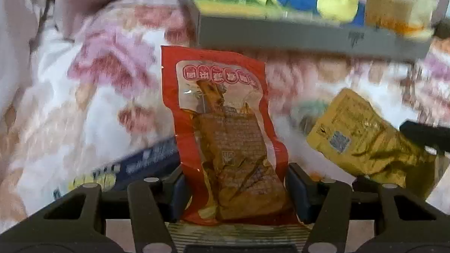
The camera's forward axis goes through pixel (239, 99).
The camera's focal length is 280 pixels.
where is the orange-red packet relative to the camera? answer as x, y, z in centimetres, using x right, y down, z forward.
[-0.3, 2.6, 13.0]
